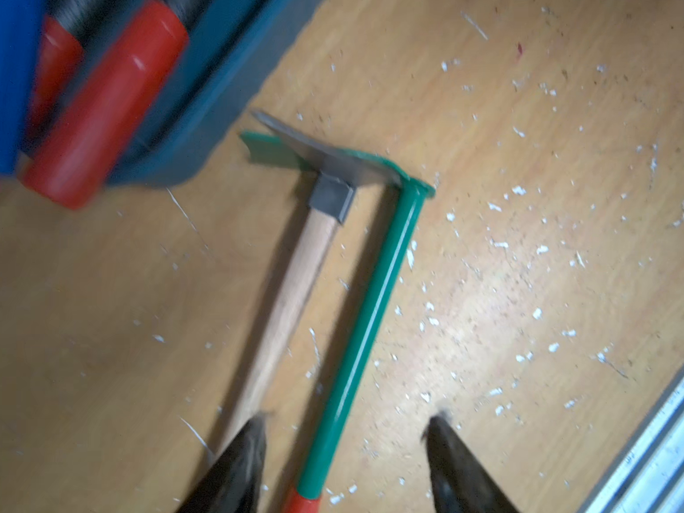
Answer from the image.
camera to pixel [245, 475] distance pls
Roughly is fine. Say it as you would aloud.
Seven centimetres
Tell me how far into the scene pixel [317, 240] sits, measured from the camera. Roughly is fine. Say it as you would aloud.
Twenty-two centimetres
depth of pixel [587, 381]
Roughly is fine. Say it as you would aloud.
Twenty-five centimetres
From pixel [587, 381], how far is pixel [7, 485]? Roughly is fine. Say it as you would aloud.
Forty-seven centimetres
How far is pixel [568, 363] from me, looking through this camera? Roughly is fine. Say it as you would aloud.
Twenty-five centimetres
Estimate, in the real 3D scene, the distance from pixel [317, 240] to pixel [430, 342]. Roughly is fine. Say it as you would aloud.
Twelve centimetres
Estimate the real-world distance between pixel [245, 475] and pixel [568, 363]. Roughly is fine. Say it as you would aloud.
Twenty-eight centimetres
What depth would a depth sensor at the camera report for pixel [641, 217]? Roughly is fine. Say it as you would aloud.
Twenty-six centimetres
